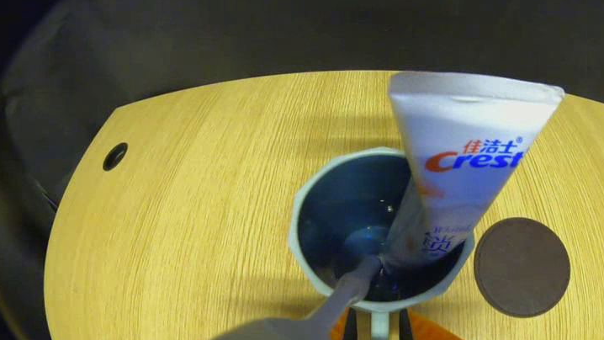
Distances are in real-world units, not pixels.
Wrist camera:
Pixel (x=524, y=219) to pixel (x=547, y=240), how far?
1.6 inches
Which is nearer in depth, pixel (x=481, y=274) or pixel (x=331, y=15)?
It looks like pixel (x=481, y=274) is nearer.
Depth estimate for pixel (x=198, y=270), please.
The depth is 10.6 inches.
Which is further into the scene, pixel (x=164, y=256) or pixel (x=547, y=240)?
Pixel (x=164, y=256), by depth.
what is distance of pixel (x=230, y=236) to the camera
Looks like 11.2 inches.
